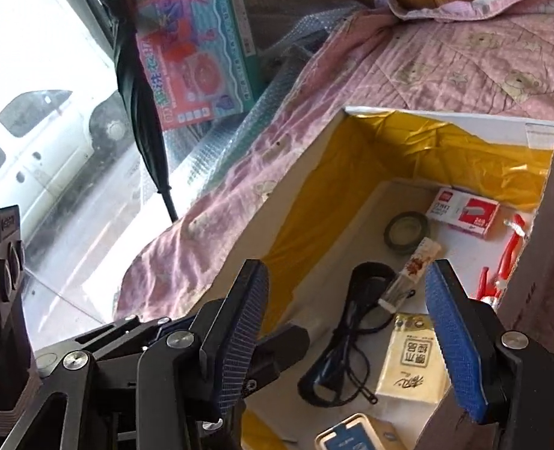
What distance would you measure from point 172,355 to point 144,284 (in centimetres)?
54.4

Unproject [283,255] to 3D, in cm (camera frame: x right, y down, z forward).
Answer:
(0.6, 3.0, 36.7)

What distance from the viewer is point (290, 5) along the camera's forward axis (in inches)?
27.36

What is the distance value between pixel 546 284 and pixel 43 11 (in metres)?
1.410

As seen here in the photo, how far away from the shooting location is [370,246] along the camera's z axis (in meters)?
0.385

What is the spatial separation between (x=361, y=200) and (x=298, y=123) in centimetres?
25.4

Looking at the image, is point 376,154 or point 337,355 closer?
point 337,355

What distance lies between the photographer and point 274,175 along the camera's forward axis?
53.9cm

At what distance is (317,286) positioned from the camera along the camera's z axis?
0.390m

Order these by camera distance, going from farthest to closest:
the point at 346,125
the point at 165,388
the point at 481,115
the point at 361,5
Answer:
the point at 361,5 → the point at 346,125 → the point at 481,115 → the point at 165,388

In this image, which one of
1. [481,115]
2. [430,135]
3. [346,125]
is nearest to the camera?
[481,115]

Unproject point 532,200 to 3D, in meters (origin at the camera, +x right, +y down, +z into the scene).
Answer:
(0.225, -0.016, 0.274)

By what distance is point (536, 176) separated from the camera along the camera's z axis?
24.8cm

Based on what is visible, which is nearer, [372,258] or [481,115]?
[481,115]

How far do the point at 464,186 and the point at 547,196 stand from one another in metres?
0.158

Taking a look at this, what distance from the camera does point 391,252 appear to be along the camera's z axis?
36.4 centimetres

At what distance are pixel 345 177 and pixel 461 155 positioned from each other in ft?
0.418

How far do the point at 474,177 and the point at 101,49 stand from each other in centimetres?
114.6

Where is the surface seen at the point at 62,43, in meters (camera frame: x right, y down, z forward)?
(-0.793, -0.588, 1.039)

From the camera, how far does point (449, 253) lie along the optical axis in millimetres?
327

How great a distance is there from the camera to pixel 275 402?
1.119 feet

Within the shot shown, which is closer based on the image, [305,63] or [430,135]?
[430,135]

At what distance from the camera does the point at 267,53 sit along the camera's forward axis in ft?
2.347
